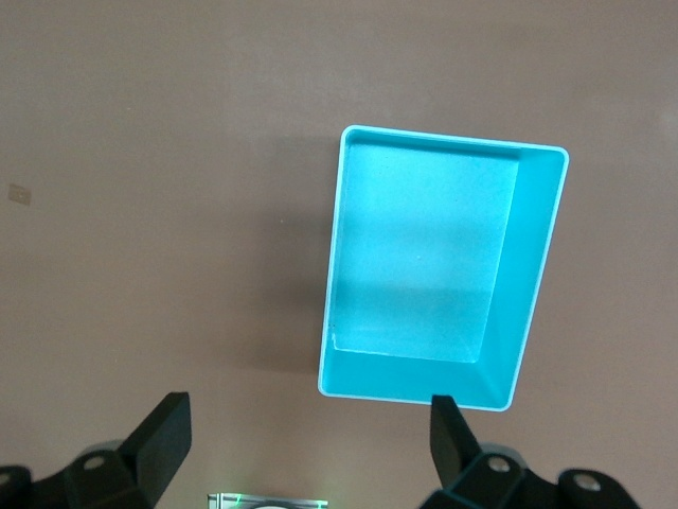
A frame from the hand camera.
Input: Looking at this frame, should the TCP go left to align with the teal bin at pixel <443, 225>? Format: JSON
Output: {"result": false}
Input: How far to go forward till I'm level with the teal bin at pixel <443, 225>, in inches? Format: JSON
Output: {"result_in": 15.4}
